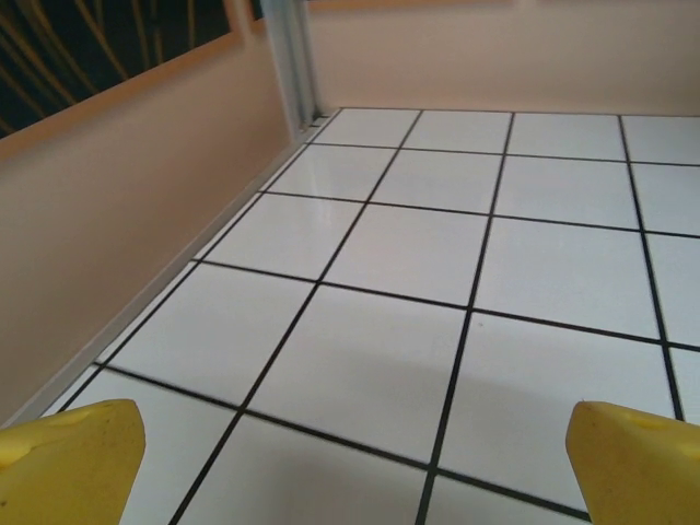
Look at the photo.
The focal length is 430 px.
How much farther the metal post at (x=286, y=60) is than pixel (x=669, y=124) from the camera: 12.6 cm.
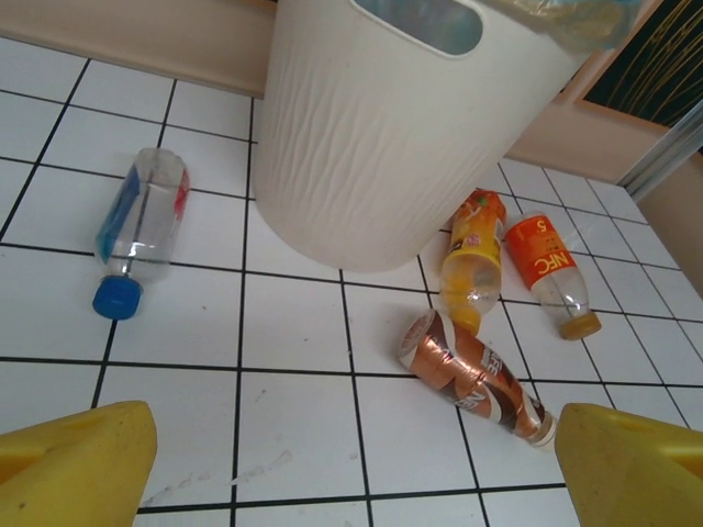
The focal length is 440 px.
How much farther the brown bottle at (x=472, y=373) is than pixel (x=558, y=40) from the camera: 10.8 cm.
